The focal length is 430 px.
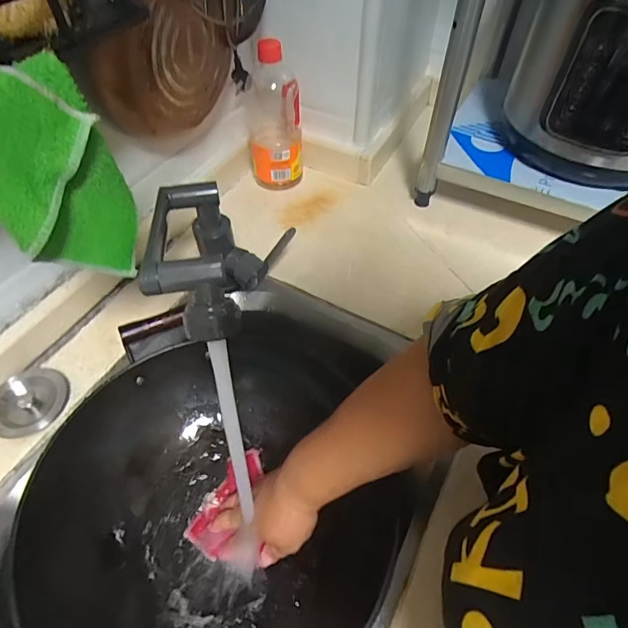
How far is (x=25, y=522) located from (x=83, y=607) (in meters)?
0.10

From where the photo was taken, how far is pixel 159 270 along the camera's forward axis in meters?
0.35

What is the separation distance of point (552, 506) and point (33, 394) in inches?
21.15

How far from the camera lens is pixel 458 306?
331 mm

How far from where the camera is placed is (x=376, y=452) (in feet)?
1.22

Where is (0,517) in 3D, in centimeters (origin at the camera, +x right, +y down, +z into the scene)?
(-30.6, 19.9, 41.7)

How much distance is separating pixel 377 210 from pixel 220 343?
1.409 feet

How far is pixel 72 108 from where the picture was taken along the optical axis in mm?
284

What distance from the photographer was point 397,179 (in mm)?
790

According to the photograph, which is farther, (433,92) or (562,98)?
(433,92)

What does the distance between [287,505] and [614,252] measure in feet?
1.12

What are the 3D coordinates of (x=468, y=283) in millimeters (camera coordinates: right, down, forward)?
(220, -43, 608)

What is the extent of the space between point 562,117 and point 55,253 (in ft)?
1.97

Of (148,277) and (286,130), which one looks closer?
(148,277)

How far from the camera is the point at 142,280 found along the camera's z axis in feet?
1.13

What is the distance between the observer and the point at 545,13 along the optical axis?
530 millimetres

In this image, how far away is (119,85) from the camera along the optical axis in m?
0.48

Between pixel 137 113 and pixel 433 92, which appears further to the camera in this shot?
pixel 433 92

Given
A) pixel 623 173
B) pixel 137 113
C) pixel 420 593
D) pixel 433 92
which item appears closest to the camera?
pixel 420 593

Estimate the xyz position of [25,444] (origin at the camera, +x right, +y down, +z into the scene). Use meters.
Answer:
(-0.319, 0.144, 0.471)

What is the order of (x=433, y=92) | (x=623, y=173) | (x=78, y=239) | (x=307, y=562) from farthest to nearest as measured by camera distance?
(x=433, y=92)
(x=623, y=173)
(x=307, y=562)
(x=78, y=239)

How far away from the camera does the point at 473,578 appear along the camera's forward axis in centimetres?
21.1

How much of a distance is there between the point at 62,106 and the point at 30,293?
326 mm
